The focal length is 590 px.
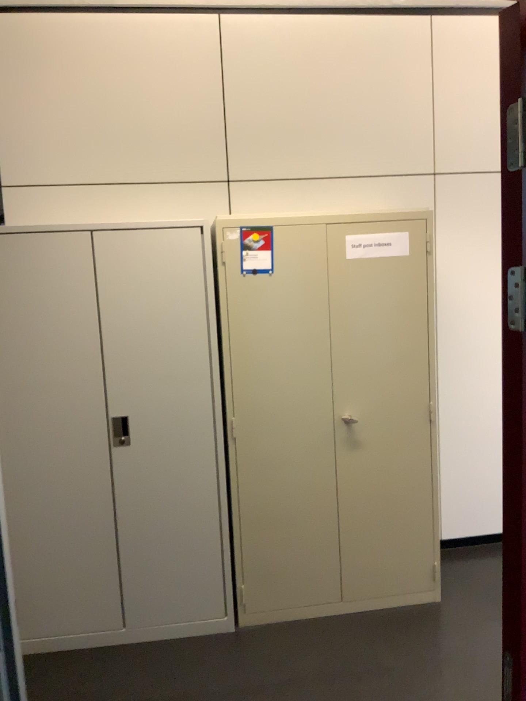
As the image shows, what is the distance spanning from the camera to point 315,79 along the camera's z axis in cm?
307

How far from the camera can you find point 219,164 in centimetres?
304

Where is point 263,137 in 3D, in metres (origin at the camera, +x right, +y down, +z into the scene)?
(0.01, -1.07, 3.06)

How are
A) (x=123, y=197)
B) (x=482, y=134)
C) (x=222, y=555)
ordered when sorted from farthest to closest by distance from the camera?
(x=482, y=134)
(x=123, y=197)
(x=222, y=555)

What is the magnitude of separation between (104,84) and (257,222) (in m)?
1.11

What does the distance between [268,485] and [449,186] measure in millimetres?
1880

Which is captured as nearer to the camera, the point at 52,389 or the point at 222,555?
the point at 52,389

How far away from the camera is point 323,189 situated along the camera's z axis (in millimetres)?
3131

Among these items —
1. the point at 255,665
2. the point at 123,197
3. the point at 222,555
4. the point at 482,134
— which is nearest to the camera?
the point at 255,665

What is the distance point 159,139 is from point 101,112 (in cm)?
31

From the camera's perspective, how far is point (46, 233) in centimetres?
247

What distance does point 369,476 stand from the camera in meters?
2.78

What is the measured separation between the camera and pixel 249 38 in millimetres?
3000

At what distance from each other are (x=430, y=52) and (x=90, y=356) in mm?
2383

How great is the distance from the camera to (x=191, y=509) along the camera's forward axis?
265cm

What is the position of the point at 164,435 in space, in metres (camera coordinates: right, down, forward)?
(-0.43, 0.41, 2.60)

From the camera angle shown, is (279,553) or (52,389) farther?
(279,553)

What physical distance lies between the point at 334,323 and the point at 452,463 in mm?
1232

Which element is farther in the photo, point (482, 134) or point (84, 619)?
point (482, 134)

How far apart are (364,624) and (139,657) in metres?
1.03

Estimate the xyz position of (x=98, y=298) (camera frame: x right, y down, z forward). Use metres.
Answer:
(-0.70, -0.19, 2.51)

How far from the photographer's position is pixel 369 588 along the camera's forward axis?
2.84 m

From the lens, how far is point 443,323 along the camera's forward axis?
125 inches
